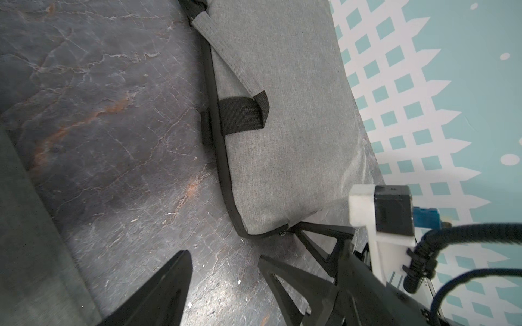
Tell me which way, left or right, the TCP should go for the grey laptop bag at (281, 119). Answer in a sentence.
With respect to the fingers, the grey laptop bag at (281, 119) is located on the right.
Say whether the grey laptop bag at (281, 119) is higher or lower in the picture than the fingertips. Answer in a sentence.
In the picture, the grey laptop bag at (281, 119) appears higher than the fingertips.
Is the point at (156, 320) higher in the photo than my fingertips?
No.
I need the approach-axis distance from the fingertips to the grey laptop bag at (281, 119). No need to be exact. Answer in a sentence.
For the fingertips to be even with the grey laptop bag at (281, 119), the arm must advance 17 cm.
